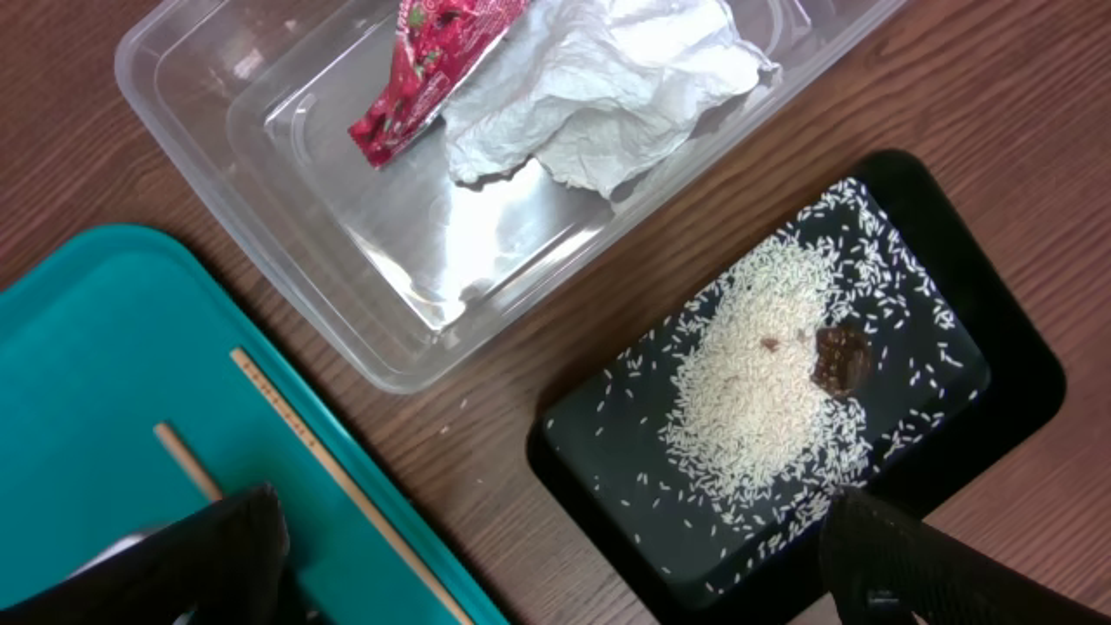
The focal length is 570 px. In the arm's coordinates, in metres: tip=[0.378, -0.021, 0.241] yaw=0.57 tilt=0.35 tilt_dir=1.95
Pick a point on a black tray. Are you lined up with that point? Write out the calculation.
Black tray: pixel (1012, 374)
Going straight down, the gripper lands at: (523, 332)
Error right in the image ~ 0.302 m
Error up in the image ~ -0.024 m
Image right, in the arm's axes = (cos(yaw), sin(yaw)) = (cos(0.57), sin(0.57)) = (0.842, 0.540)
Image up, in the arm's axes = (-sin(yaw), cos(yaw)) = (-0.540, 0.842)
Move = error right * image right + error up * image up = 0.302 * (0.842, 0.540) + (-0.024) * (-0.540, 0.842) = (0.267, 0.143) m
Goal = tip + move = (0.378, -0.021) + (0.267, 0.143) = (0.645, 0.122) m
Distance to move = sqrt(0.267**2 + 0.143**2) = 0.303 m
Lined up (within 0.02 m)? 0.303 >= 0.02, so no
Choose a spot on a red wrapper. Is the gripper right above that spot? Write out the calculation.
Red wrapper: pixel (448, 28)
Going straight down, the gripper lands at: (523, 332)
Error right in the image ~ -0.039 m
Error up in the image ~ 0.160 m
Image right, in the arm's axes = (cos(yaw), sin(yaw)) = (cos(0.57), sin(0.57)) = (0.842, 0.540)
Image up, in the arm's axes = (-sin(yaw), cos(yaw)) = (-0.540, 0.842)
Move = error right * image right + error up * image up = -0.039 * (0.842, 0.540) + 0.160 * (-0.540, 0.842) = (-0.119, 0.114) m
Goal = tip + move = (0.378, -0.021) + (-0.119, 0.114) = (0.259, 0.093) m
Distance to move = sqrt((-0.119)**2 + 0.114**2) = 0.165 m
Lined up (within 0.02 m)? 0.165 >= 0.02, so no
